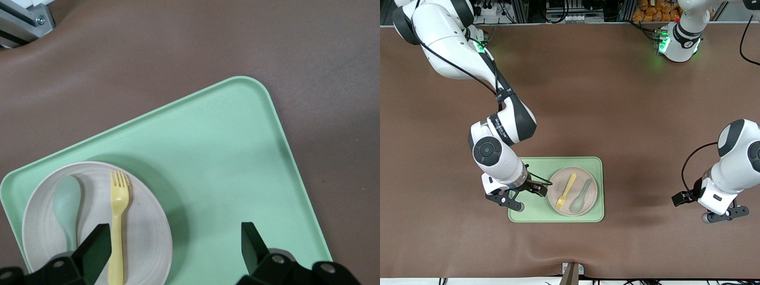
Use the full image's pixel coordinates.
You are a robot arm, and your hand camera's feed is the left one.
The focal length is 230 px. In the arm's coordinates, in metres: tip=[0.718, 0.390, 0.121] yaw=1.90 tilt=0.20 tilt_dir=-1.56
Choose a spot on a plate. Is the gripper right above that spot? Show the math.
Plate: pixel (143, 228)
Where the gripper would land: (199, 187)
Gap right in the picture ≈ -0.072 m
Gap up in the picture ≈ -0.054 m
Picture right, in the arm's axes = (cos(yaw), sin(yaw)) = (cos(1.90), sin(1.90)) = (-0.323, 0.946)
Picture up, in the arm's axes = (-sin(yaw), cos(yaw)) = (-0.946, -0.323)
Move = gap right × picture right + gap up × picture up = -0.072 × (-0.323, 0.946) + (-0.054) × (-0.946, -0.323) = (0.074, -0.051) m
Goal = tip + move = (0.718, 0.390) + (0.074, -0.051) = (0.792, 0.339) m
Length of the move = √(0.074² + (-0.051)²) = 0.090 m
Lined up (within 0.02 m)? 0.090 ≥ 0.02, so no
